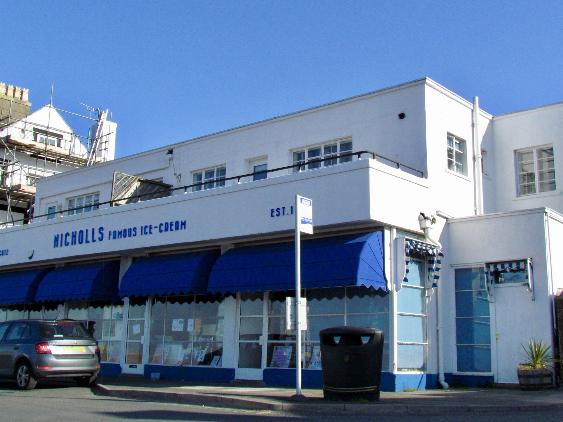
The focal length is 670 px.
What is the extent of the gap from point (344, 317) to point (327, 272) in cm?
182

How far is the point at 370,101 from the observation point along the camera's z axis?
62.4ft

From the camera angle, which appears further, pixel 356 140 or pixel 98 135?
pixel 98 135

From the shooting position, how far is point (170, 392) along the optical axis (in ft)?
44.2

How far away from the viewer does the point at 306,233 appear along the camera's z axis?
47.2 feet

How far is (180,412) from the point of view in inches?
444

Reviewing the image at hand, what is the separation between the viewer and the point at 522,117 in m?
20.6

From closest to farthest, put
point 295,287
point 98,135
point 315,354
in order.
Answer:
point 295,287 → point 315,354 → point 98,135

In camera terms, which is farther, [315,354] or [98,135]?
[98,135]

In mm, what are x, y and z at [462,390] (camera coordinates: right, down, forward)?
(4157, 4140, 15606)

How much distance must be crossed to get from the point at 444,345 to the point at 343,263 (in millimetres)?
4022

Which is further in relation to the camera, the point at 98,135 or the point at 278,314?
the point at 98,135

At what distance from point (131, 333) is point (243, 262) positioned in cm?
605

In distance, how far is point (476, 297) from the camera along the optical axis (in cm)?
1705

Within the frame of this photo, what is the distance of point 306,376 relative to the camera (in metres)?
16.4

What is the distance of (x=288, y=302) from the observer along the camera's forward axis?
1275cm

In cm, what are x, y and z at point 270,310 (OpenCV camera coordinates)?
(-30, 262, 1775)

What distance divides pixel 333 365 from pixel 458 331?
616 cm

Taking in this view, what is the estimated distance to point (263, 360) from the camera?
17471 millimetres

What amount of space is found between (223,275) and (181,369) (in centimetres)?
360

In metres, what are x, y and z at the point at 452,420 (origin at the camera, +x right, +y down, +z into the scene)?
(2.60, 3.19, 10.32)

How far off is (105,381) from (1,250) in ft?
33.5

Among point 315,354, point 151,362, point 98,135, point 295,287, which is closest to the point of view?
point 295,287
